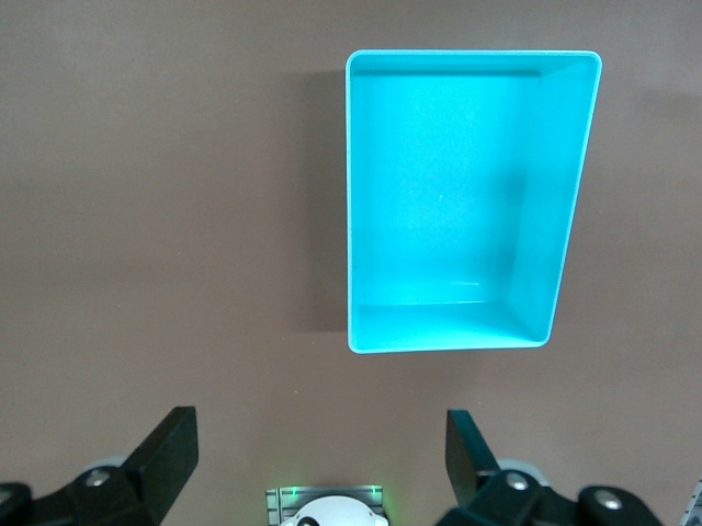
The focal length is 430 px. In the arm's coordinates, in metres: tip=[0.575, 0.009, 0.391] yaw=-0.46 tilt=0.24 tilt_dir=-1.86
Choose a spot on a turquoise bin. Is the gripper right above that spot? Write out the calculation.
Turquoise bin: at (466, 141)
Going straight down, the gripper lands at: (327, 205)
Gap right in the picture ~ 0.171 m
Gap up in the picture ~ 0.075 m
Picture right, in the arm's axes = (cos(yaw), sin(yaw)) = (cos(-0.46), sin(-0.46)) = (0.896, -0.444)
Picture up, in the arm's axes = (-sin(yaw), cos(yaw)) = (0.444, 0.896)
Move = gap right * picture right + gap up * picture up = 0.171 * (0.896, -0.444) + 0.075 * (0.444, 0.896) = (0.187, -0.009) m
Target = tip + move = (0.575, 0.009) + (0.187, -0.009) = (0.762, 0.000) m
Length of the move = sqrt(0.187**2 + (-0.009)**2) = 0.187 m
Lined up (within 0.02 m)? 0.187 >= 0.02, so no
